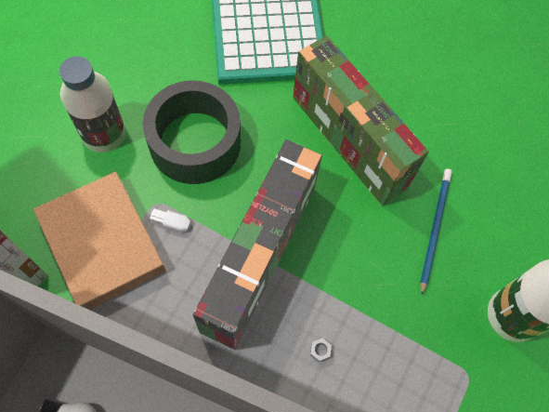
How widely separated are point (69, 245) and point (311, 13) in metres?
0.39

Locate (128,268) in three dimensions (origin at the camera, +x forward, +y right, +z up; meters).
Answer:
(0.633, -0.144, -0.061)

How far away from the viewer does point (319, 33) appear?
763 millimetres

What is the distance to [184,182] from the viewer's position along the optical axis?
697mm

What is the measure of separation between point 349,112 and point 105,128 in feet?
0.83

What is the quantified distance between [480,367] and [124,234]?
15.08 inches

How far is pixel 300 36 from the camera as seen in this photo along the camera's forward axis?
760mm

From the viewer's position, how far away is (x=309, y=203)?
2.280 feet

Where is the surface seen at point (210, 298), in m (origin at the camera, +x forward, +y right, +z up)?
(0.564, -0.056, -0.081)

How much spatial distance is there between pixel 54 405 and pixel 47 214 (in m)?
0.19

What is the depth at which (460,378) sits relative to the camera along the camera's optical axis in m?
0.63

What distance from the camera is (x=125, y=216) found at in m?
0.65

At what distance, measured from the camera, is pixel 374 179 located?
673mm

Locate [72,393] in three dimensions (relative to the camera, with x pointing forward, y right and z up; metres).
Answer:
(0.609, -0.190, -0.177)

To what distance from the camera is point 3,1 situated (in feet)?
2.56

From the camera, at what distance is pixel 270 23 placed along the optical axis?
0.76 metres
